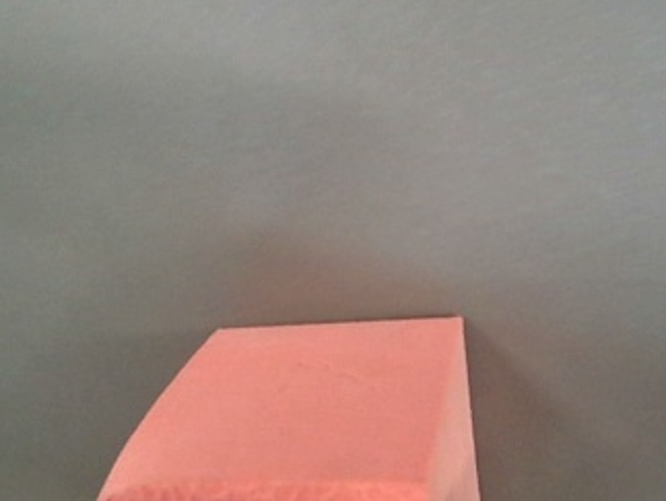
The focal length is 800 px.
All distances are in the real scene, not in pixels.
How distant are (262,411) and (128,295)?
0.06 m

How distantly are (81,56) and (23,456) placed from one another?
0.11 metres

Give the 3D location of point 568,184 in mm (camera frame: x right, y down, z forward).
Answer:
(50, -14, 170)

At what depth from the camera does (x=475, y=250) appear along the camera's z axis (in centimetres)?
17.9

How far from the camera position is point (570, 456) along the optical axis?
18.9 centimetres

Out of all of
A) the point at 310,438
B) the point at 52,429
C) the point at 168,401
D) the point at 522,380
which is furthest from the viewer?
the point at 52,429

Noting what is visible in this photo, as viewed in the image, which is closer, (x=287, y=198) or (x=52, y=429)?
(x=287, y=198)

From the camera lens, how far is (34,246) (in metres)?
0.20

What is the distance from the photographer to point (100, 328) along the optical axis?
0.20m

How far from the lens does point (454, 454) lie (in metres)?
0.16

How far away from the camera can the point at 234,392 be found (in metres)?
0.16

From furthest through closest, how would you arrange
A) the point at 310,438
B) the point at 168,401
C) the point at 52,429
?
the point at 52,429 → the point at 168,401 → the point at 310,438

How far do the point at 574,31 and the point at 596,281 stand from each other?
0.176 feet

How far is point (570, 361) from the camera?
0.18 meters

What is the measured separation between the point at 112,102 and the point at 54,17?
22mm

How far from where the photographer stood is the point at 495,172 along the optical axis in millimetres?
173

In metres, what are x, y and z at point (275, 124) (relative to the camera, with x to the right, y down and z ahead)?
(-0.013, -0.028, 0.179)

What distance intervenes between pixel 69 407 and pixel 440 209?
0.11 metres

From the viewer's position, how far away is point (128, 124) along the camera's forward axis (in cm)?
18.5

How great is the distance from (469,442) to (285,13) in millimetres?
104

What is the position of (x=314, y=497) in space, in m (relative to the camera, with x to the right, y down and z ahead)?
(-0.003, 0.041, 0.132)

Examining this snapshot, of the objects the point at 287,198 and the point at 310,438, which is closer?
the point at 310,438

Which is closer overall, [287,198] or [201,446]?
[201,446]
